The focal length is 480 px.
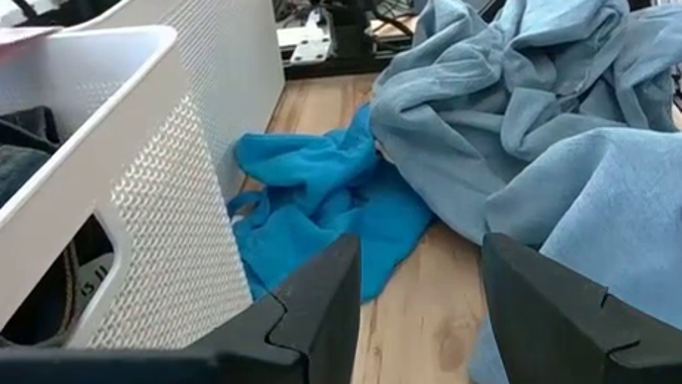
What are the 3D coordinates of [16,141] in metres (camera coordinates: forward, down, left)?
(0.237, -0.024, 0.151)

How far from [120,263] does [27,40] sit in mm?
146

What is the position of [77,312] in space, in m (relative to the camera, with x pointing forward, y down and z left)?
(0.176, 0.042, 0.091)

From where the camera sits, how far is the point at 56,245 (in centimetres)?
16.2

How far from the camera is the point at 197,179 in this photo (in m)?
0.257

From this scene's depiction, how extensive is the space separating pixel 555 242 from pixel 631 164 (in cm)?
5.8

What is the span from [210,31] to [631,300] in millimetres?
372

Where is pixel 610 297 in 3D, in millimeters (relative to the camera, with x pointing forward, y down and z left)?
(70, 16, -41)

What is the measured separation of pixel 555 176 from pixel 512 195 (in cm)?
3.7

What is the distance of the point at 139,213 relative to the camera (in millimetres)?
207

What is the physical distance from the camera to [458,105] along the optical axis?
1.278ft

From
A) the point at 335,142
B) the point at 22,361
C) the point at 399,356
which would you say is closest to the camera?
the point at 22,361

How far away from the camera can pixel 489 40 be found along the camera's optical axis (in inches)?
15.94

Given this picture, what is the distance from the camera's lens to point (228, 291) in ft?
0.980

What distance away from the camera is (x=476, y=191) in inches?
14.41

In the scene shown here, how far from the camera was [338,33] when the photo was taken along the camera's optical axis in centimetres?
63.0

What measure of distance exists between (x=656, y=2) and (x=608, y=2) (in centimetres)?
19.9

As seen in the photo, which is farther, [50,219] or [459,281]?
[459,281]

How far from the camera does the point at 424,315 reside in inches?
13.54

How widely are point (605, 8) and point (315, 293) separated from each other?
16.44 inches

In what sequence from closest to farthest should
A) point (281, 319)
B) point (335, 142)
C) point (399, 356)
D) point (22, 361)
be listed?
1. point (22, 361)
2. point (281, 319)
3. point (399, 356)
4. point (335, 142)

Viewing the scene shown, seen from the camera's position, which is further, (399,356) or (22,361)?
(399,356)

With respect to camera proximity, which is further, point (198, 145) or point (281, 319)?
point (198, 145)
